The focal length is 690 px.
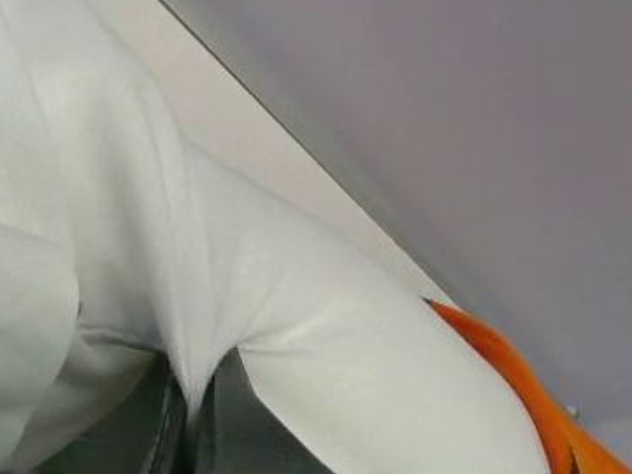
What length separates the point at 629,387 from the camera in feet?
3.294

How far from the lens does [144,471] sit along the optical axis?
0.076m

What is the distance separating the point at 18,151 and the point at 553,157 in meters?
0.623

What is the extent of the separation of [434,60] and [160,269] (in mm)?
549

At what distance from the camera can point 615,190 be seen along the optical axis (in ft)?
2.354

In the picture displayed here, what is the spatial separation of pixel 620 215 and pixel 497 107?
185 millimetres

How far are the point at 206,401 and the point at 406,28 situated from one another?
1.867 feet

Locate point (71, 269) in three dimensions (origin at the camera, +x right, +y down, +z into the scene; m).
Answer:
(-0.057, 0.008, 0.156)

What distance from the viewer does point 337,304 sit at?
165 mm

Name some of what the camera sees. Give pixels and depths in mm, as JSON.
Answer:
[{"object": "white pillow", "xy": [183, 316], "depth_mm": 133}]

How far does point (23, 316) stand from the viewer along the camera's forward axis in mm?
149

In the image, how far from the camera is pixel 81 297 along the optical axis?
155mm

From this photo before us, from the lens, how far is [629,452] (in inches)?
41.11

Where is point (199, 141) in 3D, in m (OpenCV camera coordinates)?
(-0.105, -0.085, 0.616)

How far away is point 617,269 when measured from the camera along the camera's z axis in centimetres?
81.2

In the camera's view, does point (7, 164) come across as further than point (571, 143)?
No

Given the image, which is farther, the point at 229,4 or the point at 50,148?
the point at 229,4
